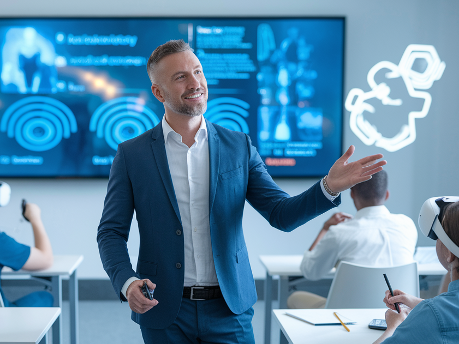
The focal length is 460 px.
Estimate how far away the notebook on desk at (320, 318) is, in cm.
183.5
